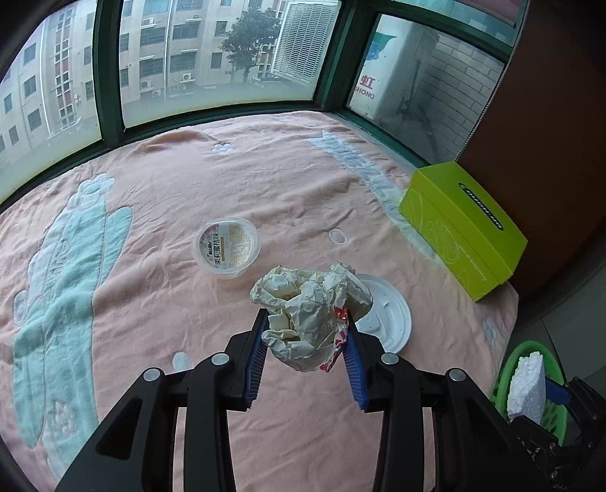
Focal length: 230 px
Please compare the pink blanket near (151, 189) and the point at (250, 132) and say which is nearer to the camera. Tell me briefly. The pink blanket near (151, 189), by the look of it.
ok so the point at (119, 132) and the point at (222, 82), which one is further away from the camera in this shot
Tell me briefly. Farther: the point at (222, 82)
How far off is the point at (462, 321) from whoever took this picture? Tell me briefly. I'd estimate 25.6cm.
Give me the range from the camera to the point at (156, 133). Tell me briefly. Depth: 38.4cm.
Is the point at (311, 416) more in the foreground than the point at (433, 236)? yes
Between the pink blanket near (151, 189) and the point at (462, 321), what's the distance? Tell me briefly. That's roughly 48.6cm.
How far do you reckon the point at (222, 82) is from the point at (119, 132)? Tell me briefly. They're about 27.4cm apart.
